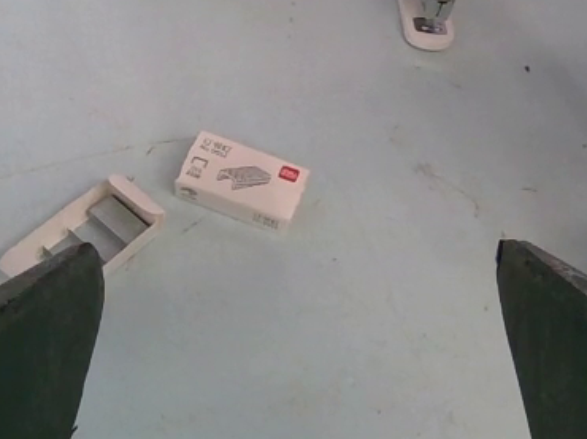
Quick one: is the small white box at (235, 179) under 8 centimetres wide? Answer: yes
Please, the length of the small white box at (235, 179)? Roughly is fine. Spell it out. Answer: five centimetres
